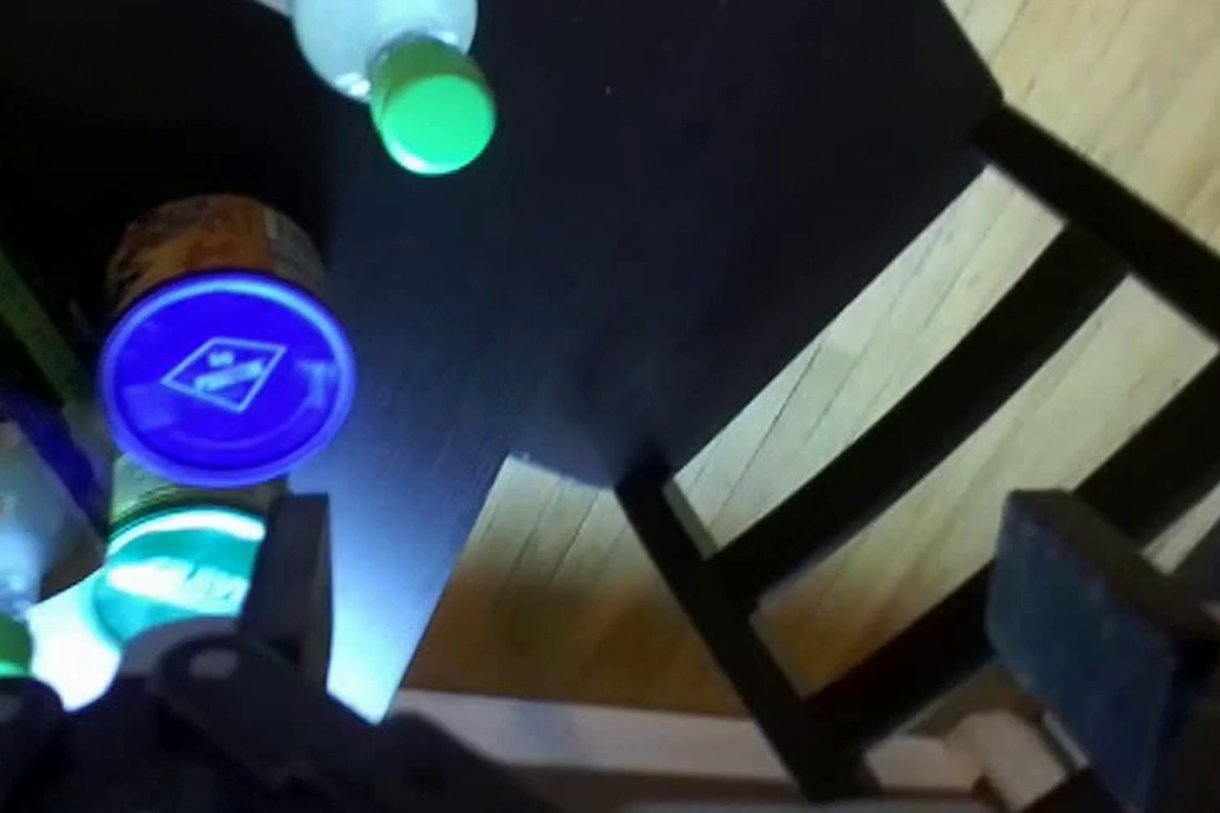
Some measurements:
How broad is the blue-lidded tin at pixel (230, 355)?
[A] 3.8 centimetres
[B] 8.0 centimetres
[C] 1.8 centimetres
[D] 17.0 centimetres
B
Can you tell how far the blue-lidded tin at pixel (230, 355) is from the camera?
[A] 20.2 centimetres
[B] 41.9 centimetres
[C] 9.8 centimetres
B
